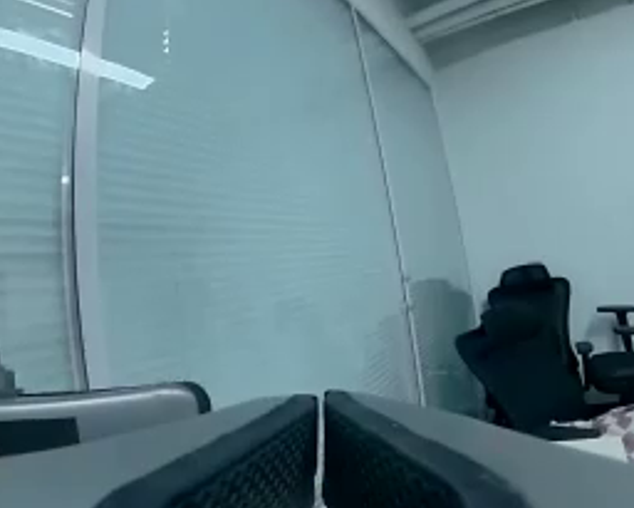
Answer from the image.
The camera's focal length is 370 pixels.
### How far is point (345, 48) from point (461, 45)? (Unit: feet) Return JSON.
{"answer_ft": 5.3}

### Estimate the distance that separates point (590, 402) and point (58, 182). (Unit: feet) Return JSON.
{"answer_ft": 8.2}

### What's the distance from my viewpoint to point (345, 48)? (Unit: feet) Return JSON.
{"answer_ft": 4.3}

